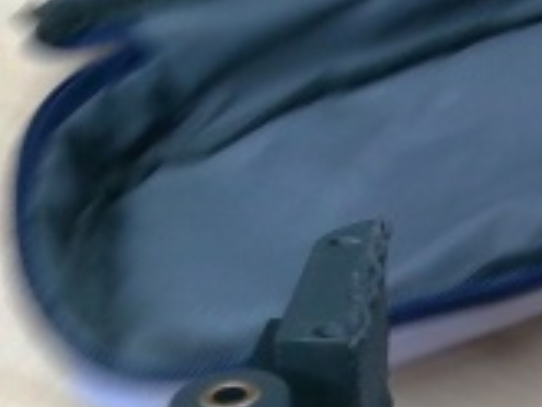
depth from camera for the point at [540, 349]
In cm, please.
It's 15.1 cm away.

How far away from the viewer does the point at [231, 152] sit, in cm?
I'd estimate 21.5 cm.

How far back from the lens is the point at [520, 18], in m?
About 0.215 m from the camera.

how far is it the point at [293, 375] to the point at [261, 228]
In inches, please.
I get 4.6 in.

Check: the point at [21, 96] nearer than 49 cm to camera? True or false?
true

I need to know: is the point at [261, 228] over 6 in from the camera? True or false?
true

